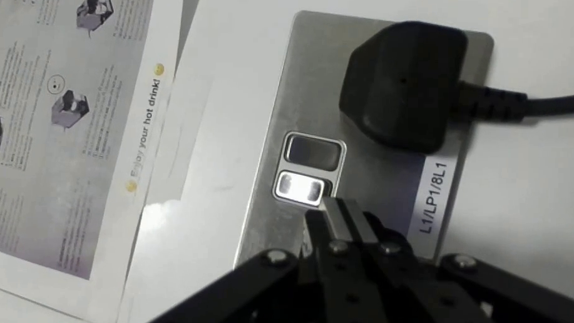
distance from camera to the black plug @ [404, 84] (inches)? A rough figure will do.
7 in
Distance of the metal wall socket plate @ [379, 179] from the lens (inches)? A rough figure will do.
8 in
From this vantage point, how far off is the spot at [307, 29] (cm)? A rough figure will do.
21 cm
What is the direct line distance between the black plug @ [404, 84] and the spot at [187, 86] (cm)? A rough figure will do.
11 cm
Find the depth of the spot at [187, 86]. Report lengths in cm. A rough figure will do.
22 cm
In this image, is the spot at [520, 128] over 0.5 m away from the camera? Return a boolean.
false
